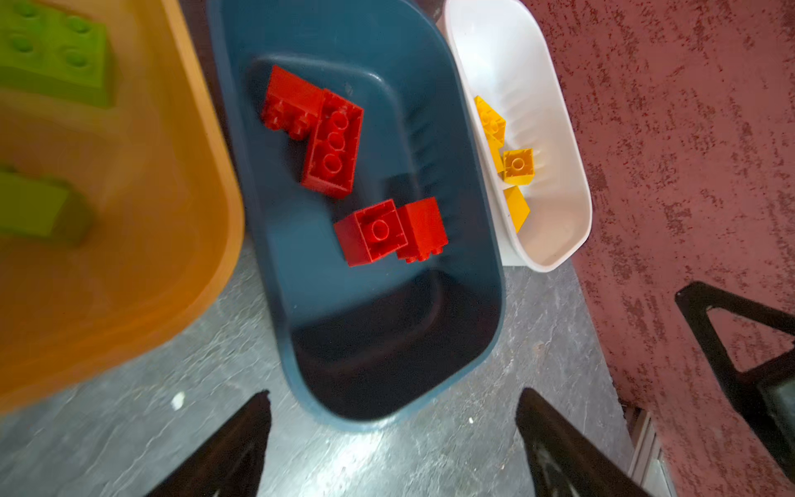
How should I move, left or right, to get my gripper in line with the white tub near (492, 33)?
right
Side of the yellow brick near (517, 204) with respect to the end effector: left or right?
right
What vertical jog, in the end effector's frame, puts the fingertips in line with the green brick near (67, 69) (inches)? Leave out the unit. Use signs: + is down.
-3.9
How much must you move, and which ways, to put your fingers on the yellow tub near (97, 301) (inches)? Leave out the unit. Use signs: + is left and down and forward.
(5.7, -0.1, 2.1)
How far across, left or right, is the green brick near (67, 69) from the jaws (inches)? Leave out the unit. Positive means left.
5.9
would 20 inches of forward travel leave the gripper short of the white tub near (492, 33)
no
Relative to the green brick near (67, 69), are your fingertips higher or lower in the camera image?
lower
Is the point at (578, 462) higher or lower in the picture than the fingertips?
lower
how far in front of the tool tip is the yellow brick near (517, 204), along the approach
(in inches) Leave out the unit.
8.6
